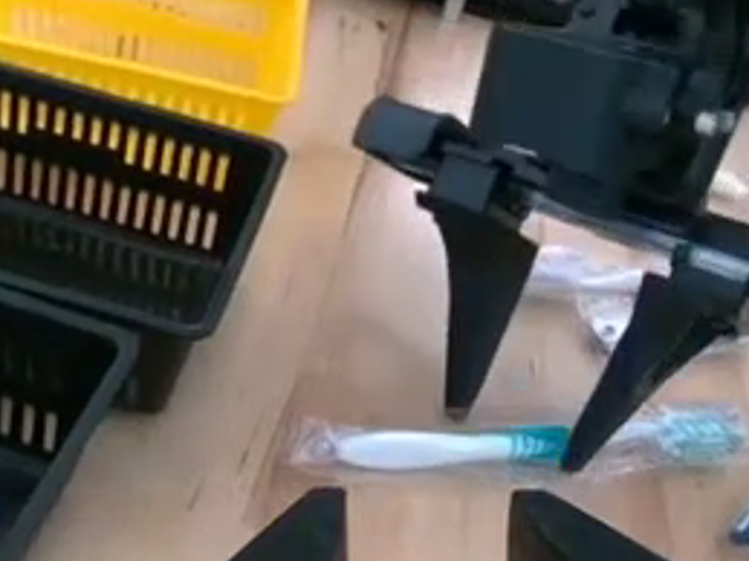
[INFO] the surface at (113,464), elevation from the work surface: 0 centimeters
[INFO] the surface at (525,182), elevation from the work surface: 8 centimeters
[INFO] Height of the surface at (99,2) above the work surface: 3 centimeters
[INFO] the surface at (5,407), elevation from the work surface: 2 centimeters
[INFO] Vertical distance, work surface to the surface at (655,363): 6 centimeters
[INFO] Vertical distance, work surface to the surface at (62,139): 3 centimeters
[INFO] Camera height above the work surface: 23 centimeters
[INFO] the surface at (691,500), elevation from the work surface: 0 centimeters
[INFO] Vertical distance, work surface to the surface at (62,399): 3 centimeters
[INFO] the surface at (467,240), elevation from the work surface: 6 centimeters
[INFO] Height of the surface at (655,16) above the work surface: 14 centimeters
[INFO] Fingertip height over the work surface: 15 centimeters
